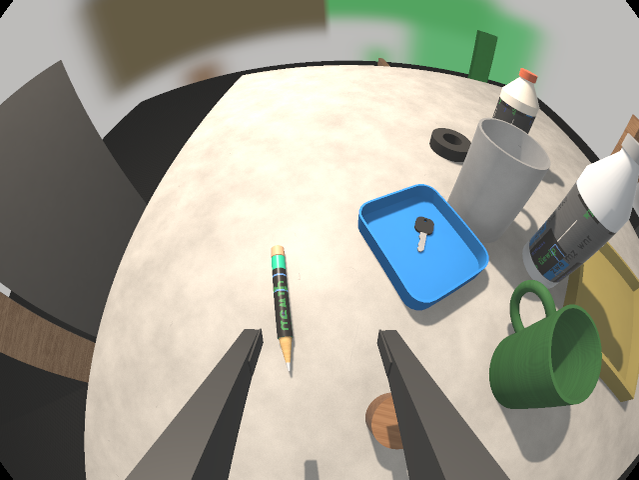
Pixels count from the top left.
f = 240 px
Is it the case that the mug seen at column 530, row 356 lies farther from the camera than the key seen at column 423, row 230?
no
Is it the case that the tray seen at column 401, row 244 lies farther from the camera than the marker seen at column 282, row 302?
yes
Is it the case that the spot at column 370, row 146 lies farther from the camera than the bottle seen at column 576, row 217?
yes
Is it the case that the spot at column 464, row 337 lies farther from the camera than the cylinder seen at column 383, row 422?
yes
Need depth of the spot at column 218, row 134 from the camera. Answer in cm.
Roughly 38.9 centimetres from the viewpoint.
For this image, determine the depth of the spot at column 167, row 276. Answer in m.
I'd say 0.228 metres.
